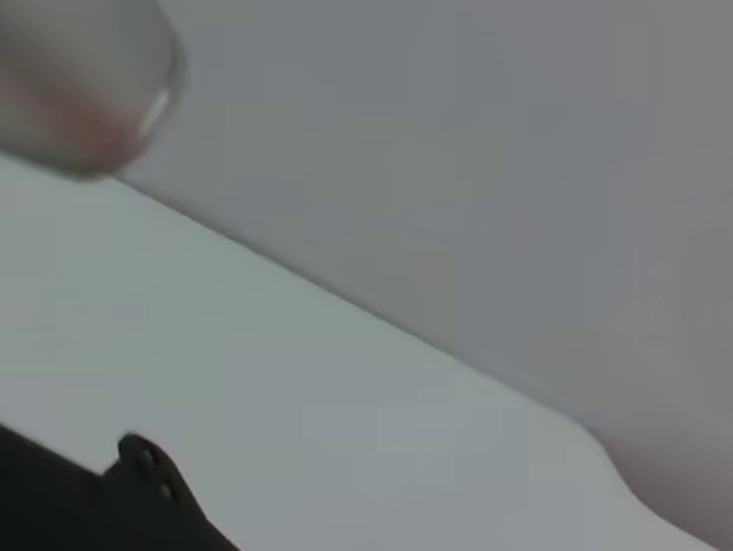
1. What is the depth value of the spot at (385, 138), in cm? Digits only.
61
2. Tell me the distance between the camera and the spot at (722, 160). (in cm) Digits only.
50
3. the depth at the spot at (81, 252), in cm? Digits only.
70
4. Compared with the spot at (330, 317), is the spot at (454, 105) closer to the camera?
Yes
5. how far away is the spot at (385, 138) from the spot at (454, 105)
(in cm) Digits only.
5
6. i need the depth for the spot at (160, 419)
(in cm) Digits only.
60
